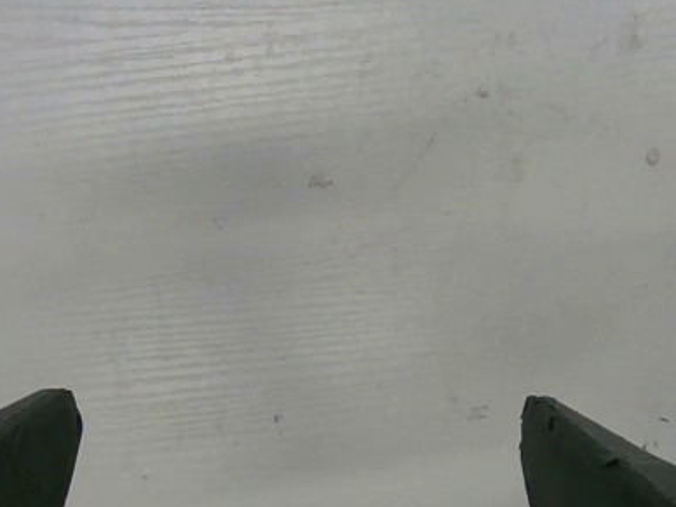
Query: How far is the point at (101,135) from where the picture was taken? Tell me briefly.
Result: 28.1 cm from the camera.
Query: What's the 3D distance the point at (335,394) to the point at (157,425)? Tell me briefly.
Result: ~7.4 cm
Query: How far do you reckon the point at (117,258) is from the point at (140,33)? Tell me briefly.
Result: Best guess: 8.3 cm.
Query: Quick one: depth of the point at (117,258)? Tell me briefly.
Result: The depth is 28.9 cm.
